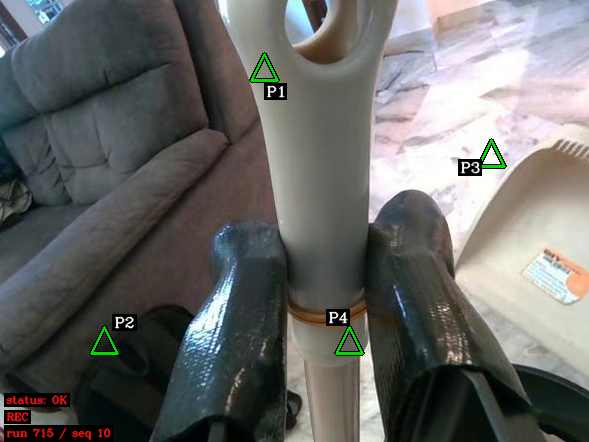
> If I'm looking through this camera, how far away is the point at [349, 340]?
roughly 4.2 inches
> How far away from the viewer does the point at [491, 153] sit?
roughly 51.7 inches
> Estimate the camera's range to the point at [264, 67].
roughly 2.6 inches
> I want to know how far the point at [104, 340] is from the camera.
roughly 31.7 inches
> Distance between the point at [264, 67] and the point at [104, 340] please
roughly 34.1 inches
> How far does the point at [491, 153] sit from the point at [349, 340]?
roughly 54.4 inches
